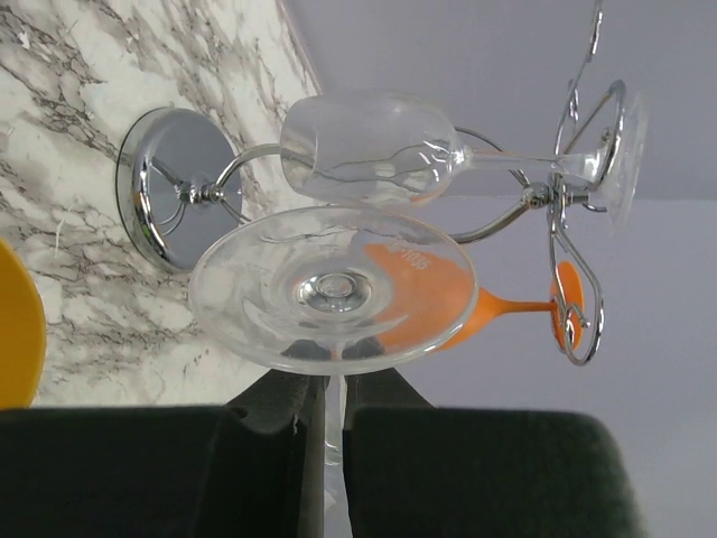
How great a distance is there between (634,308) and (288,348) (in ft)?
2.591

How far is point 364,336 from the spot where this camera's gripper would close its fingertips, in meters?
0.034

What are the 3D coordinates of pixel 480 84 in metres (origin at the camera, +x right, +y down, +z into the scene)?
(0.175, -0.281, 0.647)

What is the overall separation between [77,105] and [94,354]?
0.179 meters

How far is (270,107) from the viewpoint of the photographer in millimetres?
550

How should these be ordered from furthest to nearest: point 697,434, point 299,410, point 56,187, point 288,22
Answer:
1. point 697,434
2. point 288,22
3. point 56,187
4. point 299,410

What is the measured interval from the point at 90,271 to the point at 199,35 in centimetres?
25.1

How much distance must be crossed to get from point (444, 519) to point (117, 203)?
0.373 meters

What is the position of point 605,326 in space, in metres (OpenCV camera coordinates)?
(0.413, 0.089, 0.740)

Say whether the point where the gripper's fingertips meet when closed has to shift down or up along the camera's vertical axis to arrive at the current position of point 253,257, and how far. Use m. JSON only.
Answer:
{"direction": "up", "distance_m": 0.024}

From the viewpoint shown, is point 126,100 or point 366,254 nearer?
point 366,254

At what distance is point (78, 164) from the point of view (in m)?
0.306

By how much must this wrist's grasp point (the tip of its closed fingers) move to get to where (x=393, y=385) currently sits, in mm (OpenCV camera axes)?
(13, 4, -59)

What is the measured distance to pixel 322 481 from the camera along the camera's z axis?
93 millimetres

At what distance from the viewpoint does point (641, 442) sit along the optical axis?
0.667 metres

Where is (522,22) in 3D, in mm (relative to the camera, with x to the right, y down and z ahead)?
(201, -314, 543)

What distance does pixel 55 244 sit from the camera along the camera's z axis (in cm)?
29.2

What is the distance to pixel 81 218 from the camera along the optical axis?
1.014 feet

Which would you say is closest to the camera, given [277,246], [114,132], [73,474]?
[73,474]

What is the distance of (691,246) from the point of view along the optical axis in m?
0.739

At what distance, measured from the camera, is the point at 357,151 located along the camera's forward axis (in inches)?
8.78

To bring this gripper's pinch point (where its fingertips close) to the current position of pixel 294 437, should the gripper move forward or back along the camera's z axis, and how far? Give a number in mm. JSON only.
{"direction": "back", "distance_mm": 92}

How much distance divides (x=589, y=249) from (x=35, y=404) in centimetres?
82.2

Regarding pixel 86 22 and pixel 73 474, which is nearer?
pixel 73 474

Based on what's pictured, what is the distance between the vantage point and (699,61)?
21.02 inches

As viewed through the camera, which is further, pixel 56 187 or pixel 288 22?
pixel 288 22

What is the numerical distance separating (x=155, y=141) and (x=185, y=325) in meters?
0.173
